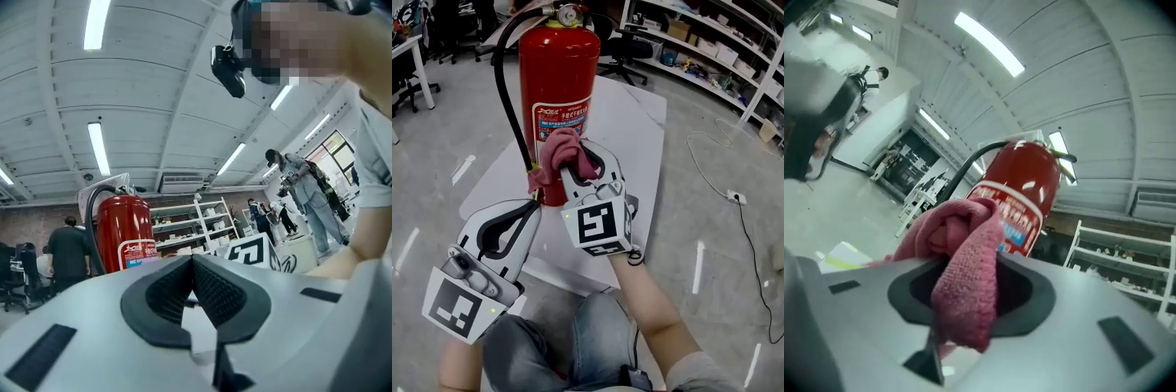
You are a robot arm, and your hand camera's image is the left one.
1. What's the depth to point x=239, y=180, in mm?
Around 5455 mm
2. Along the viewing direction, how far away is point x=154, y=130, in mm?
Around 2290 mm
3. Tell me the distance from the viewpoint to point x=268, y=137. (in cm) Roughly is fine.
Around 341 cm
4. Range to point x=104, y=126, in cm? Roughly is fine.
Around 179 cm
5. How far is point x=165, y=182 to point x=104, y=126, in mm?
Around 2100 mm
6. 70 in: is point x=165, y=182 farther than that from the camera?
Yes
